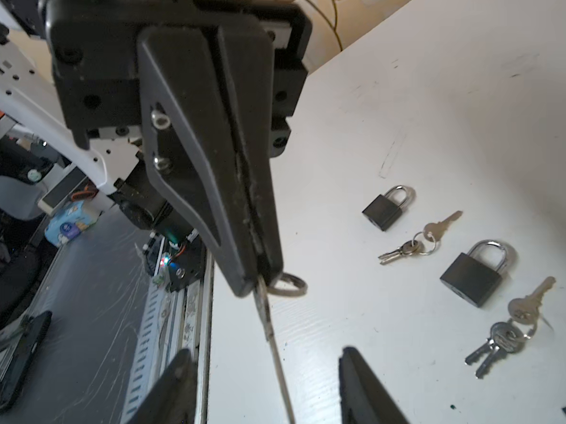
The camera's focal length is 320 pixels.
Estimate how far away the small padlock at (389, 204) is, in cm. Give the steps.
Physical span ≈ 5.4 cm
Opposite edges: (372, 222), (408, 186)
Span in the image = √((408 - 372)² + (222 - 186)²) = 51 px
Depth = focal length · physical span / span in the image = 320 · 5.4 / 51 = 33.9 cm
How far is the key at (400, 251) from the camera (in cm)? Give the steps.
Physical span ≈ 4.0 cm
Opposite edges: (380, 263), (419, 242)
Span in the image = √((419 - 380)² + (263 - 242)²) = 44 px
Depth = focal length · physical span / span in the image = 320 · 4.0 / 44 = 29.1 cm
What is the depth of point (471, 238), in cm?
27.7
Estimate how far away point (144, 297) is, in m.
0.511
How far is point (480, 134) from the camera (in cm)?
33.4
